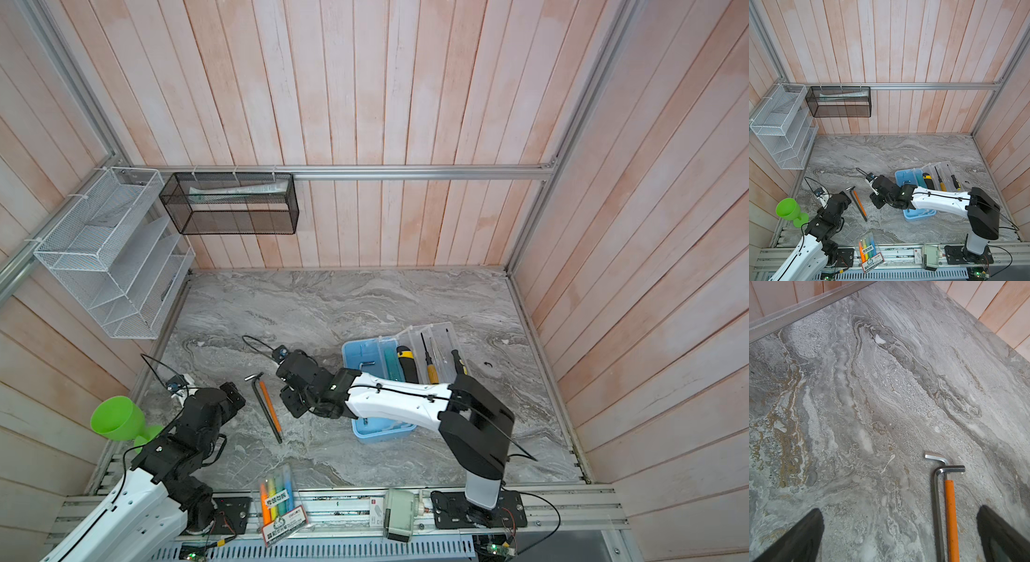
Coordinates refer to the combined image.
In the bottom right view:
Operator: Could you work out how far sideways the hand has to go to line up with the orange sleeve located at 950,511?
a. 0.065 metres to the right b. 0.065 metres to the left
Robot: a. 0.065 metres to the right
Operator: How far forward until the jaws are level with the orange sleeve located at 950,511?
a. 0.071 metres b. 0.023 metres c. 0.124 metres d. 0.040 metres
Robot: a. 0.071 metres
